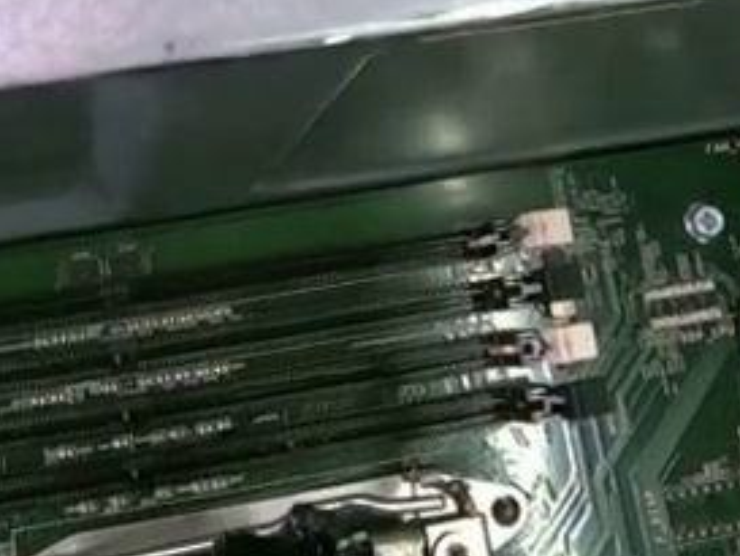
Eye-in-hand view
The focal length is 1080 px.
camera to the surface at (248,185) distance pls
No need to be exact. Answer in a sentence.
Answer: It's roughly 18 cm from the lens.
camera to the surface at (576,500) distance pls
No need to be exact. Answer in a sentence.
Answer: It's roughly 22 cm from the lens.
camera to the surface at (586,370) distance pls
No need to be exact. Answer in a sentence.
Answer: It's roughly 20 cm from the lens.
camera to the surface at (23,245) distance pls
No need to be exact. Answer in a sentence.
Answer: It's roughly 19 cm from the lens.
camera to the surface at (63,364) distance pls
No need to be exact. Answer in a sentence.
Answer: It's roughly 19 cm from the lens.
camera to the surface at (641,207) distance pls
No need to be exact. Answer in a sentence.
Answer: It's roughly 23 cm from the lens.
